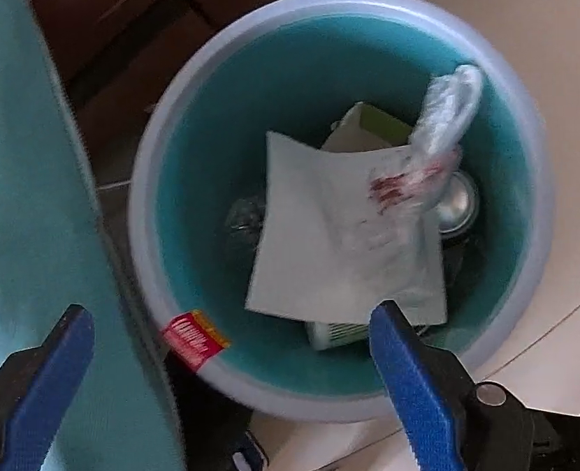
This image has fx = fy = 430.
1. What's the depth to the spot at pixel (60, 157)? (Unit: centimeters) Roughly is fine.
24
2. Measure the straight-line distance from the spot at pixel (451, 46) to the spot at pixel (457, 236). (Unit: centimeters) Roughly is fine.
14
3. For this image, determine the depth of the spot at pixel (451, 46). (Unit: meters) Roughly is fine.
0.20
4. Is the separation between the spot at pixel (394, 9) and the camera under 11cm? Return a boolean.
false
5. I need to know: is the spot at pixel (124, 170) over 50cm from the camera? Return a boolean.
true
